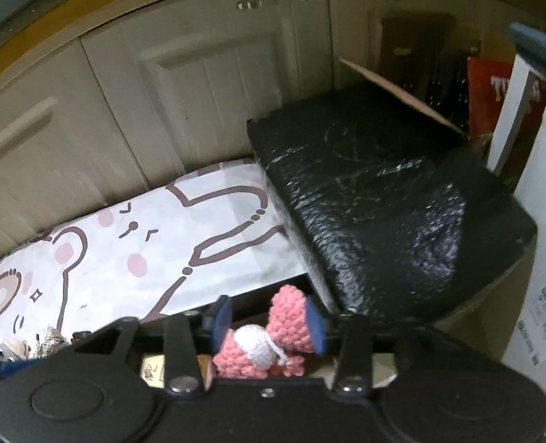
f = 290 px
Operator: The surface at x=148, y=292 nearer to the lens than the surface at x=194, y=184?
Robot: Yes
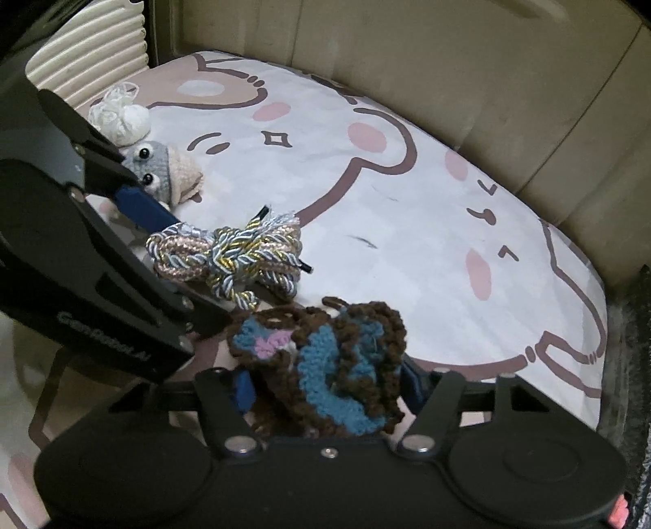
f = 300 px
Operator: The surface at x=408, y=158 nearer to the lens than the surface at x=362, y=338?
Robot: No
